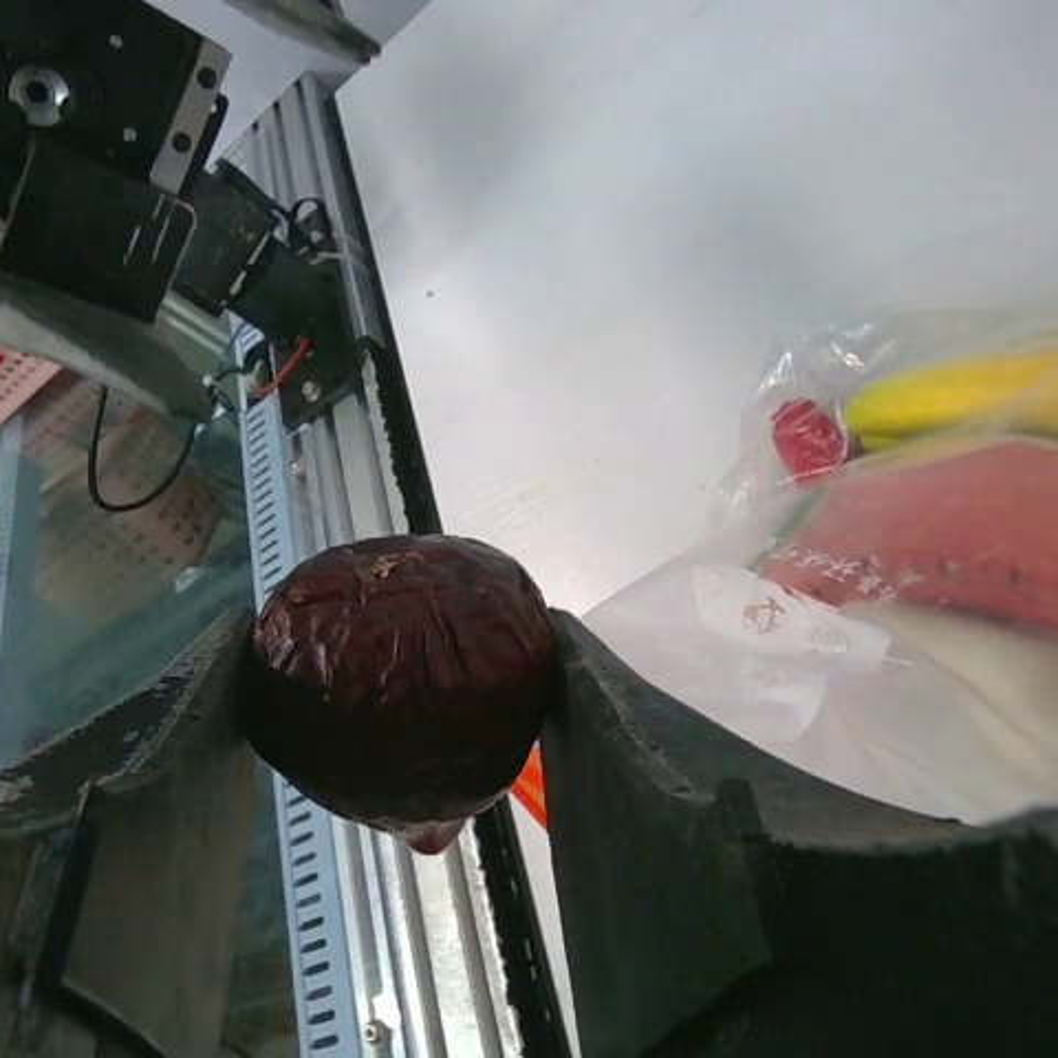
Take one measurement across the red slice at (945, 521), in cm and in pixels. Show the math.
True size ≈ 5.2 cm
Edges: (935, 606), (955, 451)
Size in pixels = √((955 − 935)² + (606 − 451)²) = 156 px
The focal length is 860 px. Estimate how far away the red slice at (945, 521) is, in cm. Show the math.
Distance from the camera = focal length × true size / size in pixels = 860 × 5.2 / 156 = 28.7 cm
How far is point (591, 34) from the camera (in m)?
0.573
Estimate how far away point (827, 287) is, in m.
0.401
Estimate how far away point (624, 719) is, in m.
0.095
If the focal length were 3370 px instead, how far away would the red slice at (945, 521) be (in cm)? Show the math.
Distance from the camera = focal length × true size / size in pixels = 3370 × 5.2 / 156 = 112.3 cm
